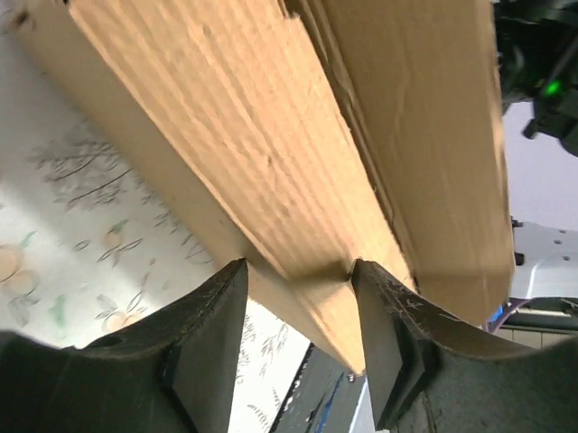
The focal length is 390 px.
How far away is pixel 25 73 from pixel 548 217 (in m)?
0.758

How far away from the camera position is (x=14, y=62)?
14.3cm

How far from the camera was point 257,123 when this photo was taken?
0.378 ft

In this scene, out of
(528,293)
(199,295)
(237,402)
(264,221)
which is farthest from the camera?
(528,293)

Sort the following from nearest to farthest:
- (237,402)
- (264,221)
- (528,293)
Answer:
(264,221) < (237,402) < (528,293)

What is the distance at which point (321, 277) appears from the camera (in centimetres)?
14.6

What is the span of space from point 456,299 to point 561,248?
21.2 centimetres

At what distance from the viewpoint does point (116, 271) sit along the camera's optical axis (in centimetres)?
17.4

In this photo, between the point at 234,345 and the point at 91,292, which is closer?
the point at 234,345

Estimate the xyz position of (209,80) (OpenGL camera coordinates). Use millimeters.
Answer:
(-21, 36, -103)

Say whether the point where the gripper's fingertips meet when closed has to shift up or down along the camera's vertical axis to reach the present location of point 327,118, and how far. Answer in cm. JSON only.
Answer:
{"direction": "up", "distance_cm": 5.4}

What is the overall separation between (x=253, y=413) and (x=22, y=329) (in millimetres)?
159

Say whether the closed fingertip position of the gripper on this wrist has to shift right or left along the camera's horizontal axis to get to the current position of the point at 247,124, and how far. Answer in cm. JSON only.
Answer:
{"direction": "left", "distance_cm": 1.9}

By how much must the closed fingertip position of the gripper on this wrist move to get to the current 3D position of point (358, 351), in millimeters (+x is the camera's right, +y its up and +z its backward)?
(25, -40, -23)

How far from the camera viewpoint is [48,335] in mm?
149

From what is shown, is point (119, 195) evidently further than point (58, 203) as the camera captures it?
Yes

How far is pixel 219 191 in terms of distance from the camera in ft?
0.368

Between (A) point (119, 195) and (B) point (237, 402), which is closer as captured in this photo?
(A) point (119, 195)

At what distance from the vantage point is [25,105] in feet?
0.478

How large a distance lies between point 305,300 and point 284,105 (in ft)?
0.229

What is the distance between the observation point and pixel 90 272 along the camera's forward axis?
0.164 m

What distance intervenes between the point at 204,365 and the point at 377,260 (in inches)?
3.99

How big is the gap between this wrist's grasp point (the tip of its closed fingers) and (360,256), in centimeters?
2.5

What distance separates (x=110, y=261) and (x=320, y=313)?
0.094 meters

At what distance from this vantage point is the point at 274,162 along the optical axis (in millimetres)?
122

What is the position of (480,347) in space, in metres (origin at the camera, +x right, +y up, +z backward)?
(0.033, -0.022, -0.064)

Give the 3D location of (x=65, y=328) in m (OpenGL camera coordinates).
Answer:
(-0.086, -0.044, -0.154)
